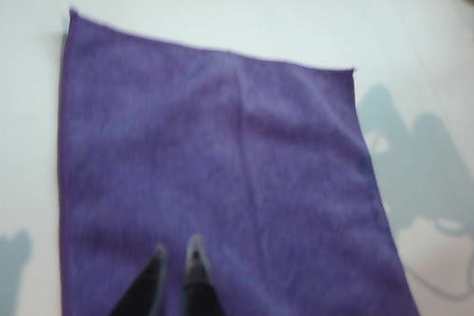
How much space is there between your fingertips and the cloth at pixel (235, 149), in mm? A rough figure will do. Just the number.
255

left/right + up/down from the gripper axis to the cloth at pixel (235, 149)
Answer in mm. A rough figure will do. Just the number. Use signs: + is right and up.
[22, -127]

